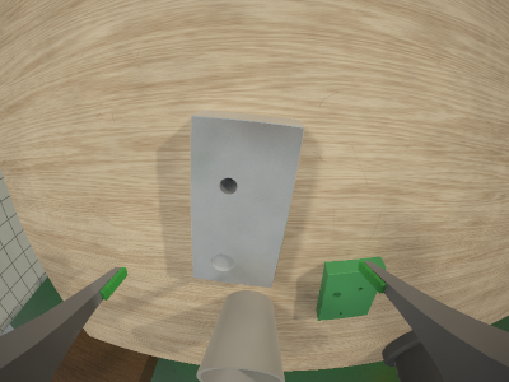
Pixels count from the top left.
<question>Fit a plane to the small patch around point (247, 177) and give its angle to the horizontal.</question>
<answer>Approx. 0 deg.</answer>
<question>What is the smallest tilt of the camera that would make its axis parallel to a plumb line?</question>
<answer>Approx. 26 deg.</answer>
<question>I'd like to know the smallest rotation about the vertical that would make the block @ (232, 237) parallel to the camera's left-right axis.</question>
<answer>Approx. 84 deg.</answer>
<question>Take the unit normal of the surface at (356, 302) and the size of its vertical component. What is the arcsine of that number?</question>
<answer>Approx. 90 deg.</answer>
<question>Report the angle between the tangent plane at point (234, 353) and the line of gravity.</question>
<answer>Approx. 7 deg.</answer>
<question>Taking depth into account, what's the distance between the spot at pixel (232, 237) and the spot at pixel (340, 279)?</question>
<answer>Approx. 4 inches.</answer>
